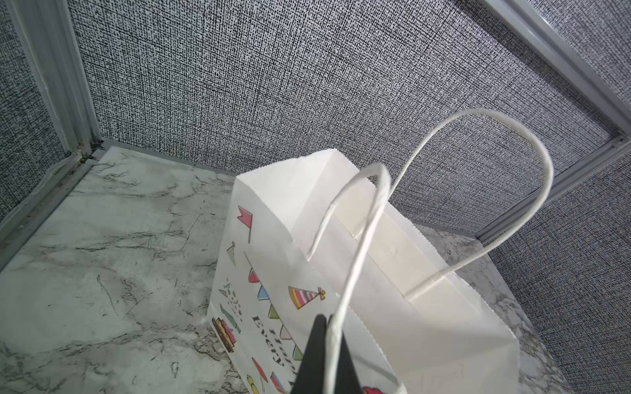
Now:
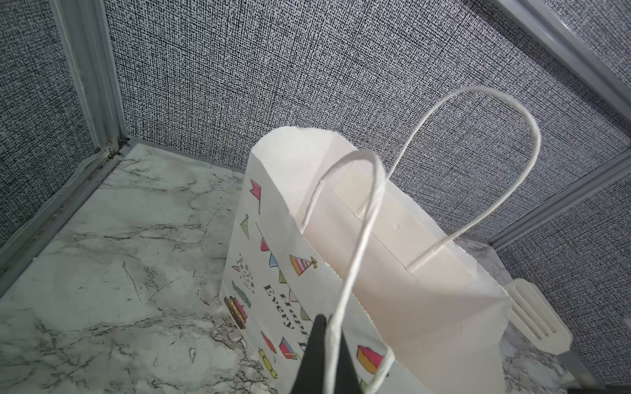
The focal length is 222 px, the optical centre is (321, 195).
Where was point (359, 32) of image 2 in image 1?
[343, 29]
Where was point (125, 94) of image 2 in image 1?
[95, 93]
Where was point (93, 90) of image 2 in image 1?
[59, 90]
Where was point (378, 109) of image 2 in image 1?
[364, 107]
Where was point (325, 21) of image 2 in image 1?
[308, 16]
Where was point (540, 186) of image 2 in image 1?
[524, 181]
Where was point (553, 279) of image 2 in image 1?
[536, 270]
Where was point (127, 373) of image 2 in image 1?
[103, 393]
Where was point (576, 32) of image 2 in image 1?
[558, 30]
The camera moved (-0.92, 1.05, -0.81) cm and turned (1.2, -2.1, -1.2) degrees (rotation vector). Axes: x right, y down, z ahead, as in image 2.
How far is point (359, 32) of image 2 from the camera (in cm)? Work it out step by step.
Match in image 1: (343, 29)
Lens distortion: small, but non-square pixels can throw off triangulation
Depth by eye ≈ 37.6 cm
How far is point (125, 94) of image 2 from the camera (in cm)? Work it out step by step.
Match in image 1: (95, 93)
Lens distortion: small, but non-square pixels can throw off triangulation
Depth by eye ≈ 40.9 cm
